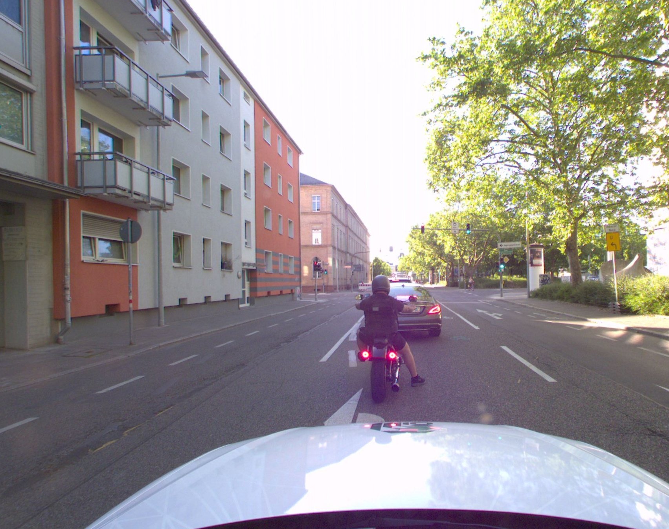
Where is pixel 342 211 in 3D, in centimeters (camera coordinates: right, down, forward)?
(178, -807, 5938)

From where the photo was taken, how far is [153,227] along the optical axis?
14376 millimetres

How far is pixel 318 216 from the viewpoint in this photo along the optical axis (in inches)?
1965

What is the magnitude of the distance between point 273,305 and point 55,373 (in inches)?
681

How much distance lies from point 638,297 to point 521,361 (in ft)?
31.0

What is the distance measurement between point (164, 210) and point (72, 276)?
11.3 ft

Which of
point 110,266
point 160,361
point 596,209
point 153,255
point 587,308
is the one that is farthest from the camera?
point 596,209

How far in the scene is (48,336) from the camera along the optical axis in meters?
10.6

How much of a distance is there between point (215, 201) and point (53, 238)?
8419mm

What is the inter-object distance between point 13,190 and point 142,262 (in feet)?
14.6

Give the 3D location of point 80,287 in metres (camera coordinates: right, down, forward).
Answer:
(-6.55, 0.63, 11.36)

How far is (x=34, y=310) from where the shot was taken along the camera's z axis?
10288 mm

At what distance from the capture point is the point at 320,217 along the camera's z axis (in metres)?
49.9

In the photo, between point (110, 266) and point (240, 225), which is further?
point (240, 225)

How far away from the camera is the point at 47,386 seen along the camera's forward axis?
704 centimetres

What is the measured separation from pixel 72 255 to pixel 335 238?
1654 inches

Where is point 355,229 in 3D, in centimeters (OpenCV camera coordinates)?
(450, -649, 7196)

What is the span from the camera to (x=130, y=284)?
43.2 feet

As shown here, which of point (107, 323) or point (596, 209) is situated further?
point (596, 209)

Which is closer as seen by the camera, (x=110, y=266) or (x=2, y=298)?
(x=2, y=298)

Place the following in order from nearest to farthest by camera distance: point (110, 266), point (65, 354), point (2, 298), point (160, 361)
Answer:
1. point (160, 361)
2. point (65, 354)
3. point (2, 298)
4. point (110, 266)

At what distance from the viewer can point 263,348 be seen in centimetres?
945

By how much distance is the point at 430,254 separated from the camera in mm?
70940
